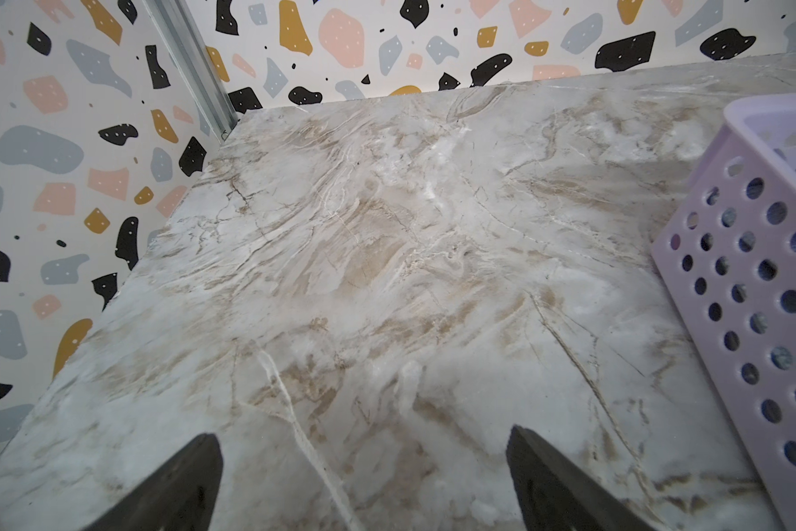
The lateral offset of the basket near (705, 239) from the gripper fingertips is 17.2 centimetres right.
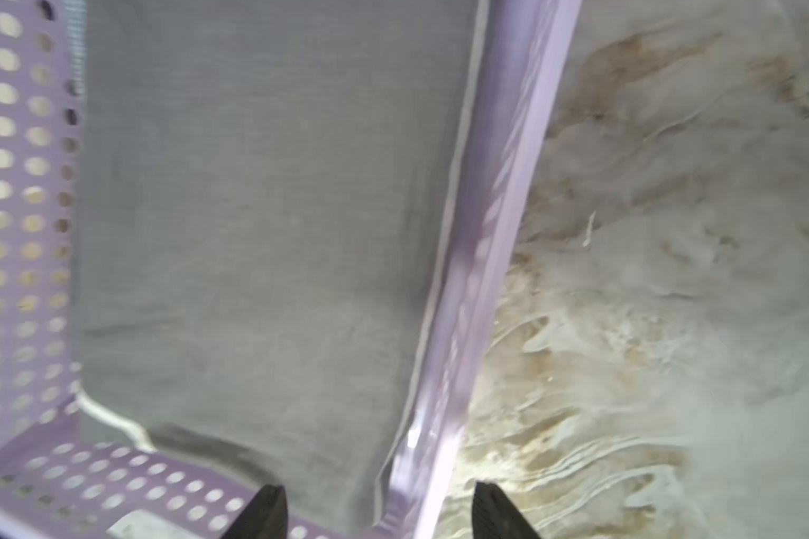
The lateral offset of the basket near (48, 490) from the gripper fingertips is 18.1 centimetres left.
